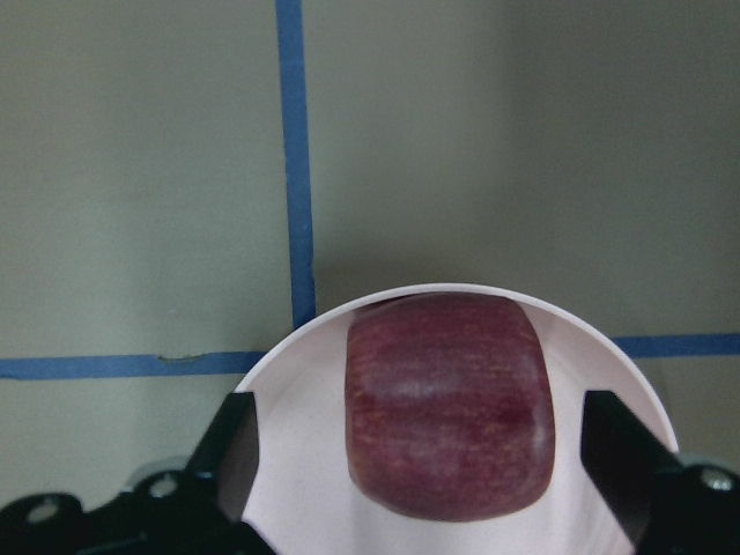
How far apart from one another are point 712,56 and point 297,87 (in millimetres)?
163

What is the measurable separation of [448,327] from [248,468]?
0.231ft

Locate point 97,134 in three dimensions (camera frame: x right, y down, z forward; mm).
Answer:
(-111, -55, 213)

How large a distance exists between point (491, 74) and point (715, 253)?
0.396 feet

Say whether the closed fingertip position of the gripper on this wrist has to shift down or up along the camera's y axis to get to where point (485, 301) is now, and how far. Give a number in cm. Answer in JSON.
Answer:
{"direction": "up", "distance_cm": 3.0}

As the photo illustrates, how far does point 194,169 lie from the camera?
0.216 m

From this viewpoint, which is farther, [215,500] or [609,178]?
[609,178]

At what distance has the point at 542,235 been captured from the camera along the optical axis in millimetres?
224

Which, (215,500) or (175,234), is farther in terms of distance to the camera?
(175,234)

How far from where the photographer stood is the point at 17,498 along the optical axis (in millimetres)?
242

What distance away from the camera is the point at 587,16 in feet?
0.682

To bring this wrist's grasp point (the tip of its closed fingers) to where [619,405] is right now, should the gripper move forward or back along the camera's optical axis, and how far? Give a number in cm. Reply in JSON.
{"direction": "back", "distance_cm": 2.6}

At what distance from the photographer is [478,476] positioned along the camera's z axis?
0.154 meters

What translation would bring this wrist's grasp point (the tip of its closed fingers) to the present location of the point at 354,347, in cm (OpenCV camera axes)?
(-1.9, -1.6, 1.2)

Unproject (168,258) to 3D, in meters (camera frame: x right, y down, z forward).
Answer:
(-0.087, -0.007, 0.223)

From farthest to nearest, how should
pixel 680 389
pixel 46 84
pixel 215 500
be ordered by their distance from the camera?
pixel 680 389 > pixel 46 84 > pixel 215 500

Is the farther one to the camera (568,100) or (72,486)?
(72,486)

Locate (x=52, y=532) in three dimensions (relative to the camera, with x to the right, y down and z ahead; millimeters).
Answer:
(-54, 42, 88)

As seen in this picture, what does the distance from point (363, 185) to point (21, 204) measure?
138mm

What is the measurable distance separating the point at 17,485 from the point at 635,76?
1.035 ft

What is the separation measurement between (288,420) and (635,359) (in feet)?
0.498

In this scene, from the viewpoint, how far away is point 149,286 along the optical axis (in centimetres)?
22.5

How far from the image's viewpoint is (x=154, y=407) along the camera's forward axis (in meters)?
0.235

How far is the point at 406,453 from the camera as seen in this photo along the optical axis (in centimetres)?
15.4

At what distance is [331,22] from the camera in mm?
207

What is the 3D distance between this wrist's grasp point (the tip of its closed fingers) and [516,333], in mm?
37

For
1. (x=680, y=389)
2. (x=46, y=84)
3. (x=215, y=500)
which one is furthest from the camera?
(x=680, y=389)
